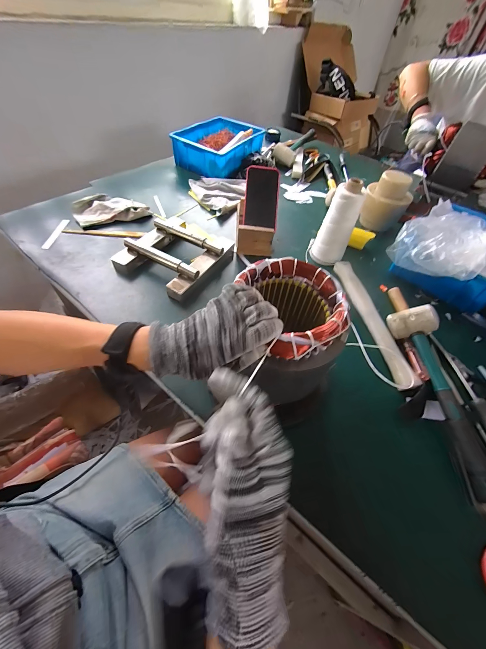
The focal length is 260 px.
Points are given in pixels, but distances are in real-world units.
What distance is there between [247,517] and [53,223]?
0.736m

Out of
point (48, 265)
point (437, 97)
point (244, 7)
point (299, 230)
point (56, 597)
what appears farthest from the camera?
point (244, 7)

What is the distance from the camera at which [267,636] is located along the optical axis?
148mm

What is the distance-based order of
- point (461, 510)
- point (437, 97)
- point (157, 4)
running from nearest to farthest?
point (461, 510), point (437, 97), point (157, 4)

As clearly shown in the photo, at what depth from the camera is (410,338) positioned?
1.525 ft

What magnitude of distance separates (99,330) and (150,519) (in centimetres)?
33.8

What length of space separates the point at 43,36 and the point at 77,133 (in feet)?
0.911

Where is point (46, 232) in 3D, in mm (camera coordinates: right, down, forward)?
(-455, -212, 604)

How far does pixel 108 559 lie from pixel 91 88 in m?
1.333

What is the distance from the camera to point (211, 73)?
41.52 inches

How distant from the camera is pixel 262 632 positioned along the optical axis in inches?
5.86

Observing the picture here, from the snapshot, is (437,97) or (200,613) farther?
(437,97)

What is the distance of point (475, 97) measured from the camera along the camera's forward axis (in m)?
0.813

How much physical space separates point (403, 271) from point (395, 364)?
0.817ft

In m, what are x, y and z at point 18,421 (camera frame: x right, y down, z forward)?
(-0.562, 0.242, 0.651)

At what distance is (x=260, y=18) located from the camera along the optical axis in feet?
4.007

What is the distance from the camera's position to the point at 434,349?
479mm

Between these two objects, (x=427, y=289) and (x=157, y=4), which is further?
(x=157, y=4)

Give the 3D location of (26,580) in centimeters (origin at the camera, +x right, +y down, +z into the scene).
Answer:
(-20.2, 23.8, 24.2)

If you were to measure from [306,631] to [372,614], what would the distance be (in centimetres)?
36.9

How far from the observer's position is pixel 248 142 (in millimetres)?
850

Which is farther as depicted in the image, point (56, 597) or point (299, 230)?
point (299, 230)

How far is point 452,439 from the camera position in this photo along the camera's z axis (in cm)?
36.3
